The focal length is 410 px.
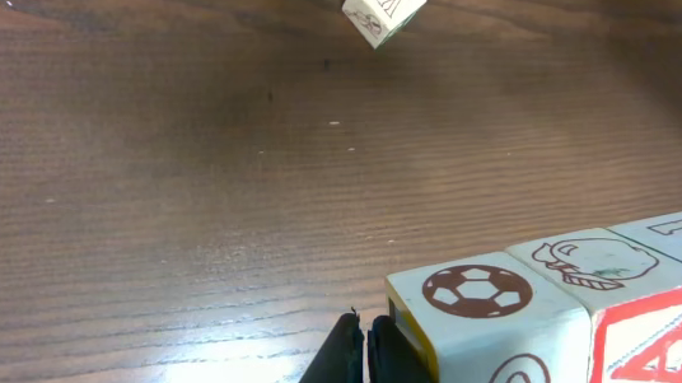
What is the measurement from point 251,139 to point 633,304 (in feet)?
0.626

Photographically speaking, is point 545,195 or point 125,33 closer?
point 125,33

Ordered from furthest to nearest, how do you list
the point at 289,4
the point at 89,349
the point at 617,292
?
the point at 289,4 > the point at 89,349 > the point at 617,292

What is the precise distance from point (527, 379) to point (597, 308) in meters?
0.019

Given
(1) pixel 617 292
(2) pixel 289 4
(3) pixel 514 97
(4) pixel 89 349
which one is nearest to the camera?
(1) pixel 617 292

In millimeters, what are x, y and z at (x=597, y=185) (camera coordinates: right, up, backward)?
(183, 5, -281)

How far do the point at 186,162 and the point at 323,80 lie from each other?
0.286 feet

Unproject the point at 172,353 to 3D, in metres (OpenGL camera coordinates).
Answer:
(-0.085, -0.081, -0.213)

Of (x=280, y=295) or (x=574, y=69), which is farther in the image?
(x=574, y=69)

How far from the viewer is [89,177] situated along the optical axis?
8.20 inches

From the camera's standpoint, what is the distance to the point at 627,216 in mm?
287

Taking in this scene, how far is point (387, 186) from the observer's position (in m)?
0.244

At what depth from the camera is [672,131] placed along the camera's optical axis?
0.987 ft

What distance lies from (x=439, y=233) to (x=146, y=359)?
17.2 cm

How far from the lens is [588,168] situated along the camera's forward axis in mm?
280

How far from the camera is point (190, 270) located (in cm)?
21.7

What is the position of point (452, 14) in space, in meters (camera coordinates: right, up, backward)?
(0.072, 0.114, -0.260)

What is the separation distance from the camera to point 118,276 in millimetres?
209

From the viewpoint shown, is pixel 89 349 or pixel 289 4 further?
pixel 289 4

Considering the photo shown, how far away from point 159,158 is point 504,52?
221mm

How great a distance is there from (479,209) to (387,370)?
0.683 ft

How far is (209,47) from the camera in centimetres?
22.4

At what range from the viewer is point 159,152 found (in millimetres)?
216
